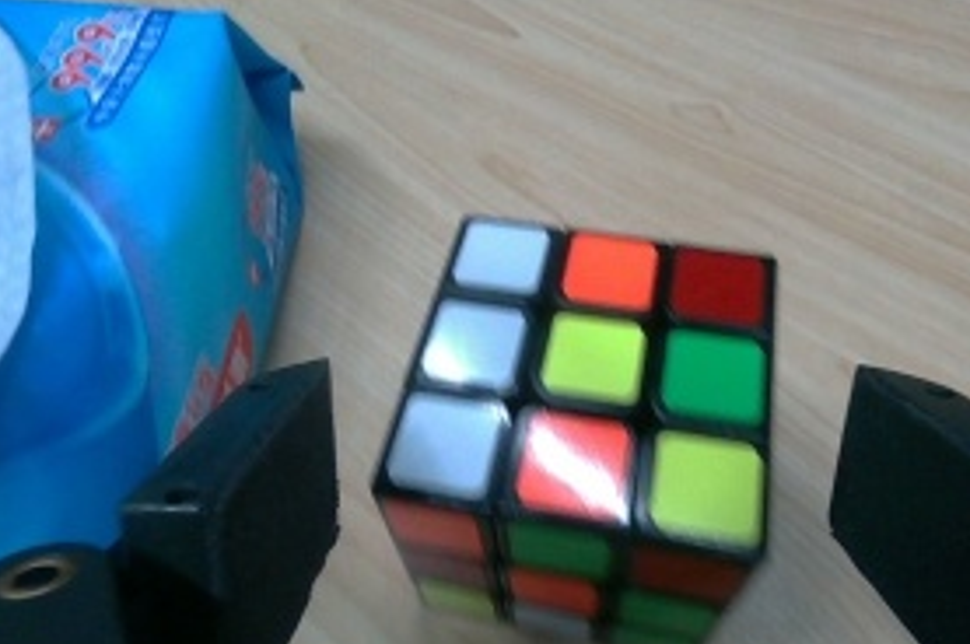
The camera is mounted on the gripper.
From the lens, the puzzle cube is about 4 inches away.
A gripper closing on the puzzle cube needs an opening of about 2 inches.
